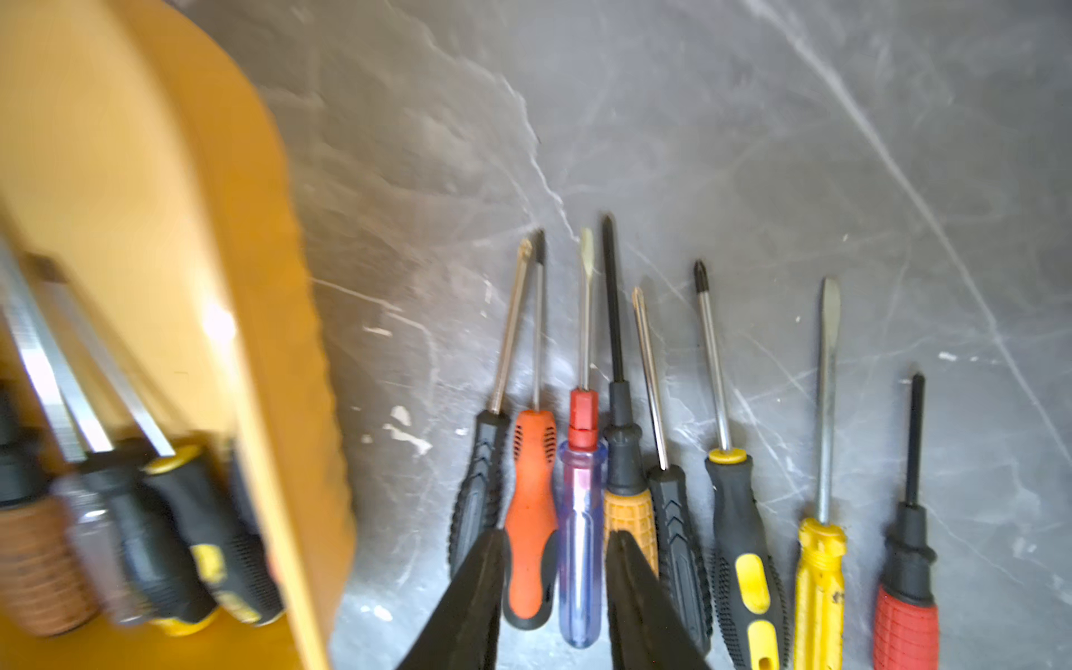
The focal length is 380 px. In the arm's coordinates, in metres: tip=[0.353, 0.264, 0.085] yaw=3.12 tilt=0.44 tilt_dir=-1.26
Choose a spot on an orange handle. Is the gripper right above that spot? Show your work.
Orange handle: at (531, 523)
Where the gripper would land: (566, 459)
Gap right in the picture: about -0.013 m
Gap up in the picture: about -0.024 m
Picture right, in the arm's axes = (cos(yaw), sin(yaw)) = (cos(3.12), sin(3.12)) = (-1.000, 0.022)
Picture up, in the arm's axes = (-sin(yaw), cos(yaw)) = (-0.022, -1.000)
Move = gap right * picture right + gap up * picture up = -0.013 * (-1.000, 0.022) + (-0.024) * (-0.022, -1.000) = (0.014, 0.024) m
Goal = tip + move = (0.353, 0.264) + (0.014, 0.024) = (0.367, 0.288) m
Length of the move = sqrt(0.014^2 + 0.024^2) = 0.028 m
Lined up (within 0.02 m)? 0.028 >= 0.02, so no
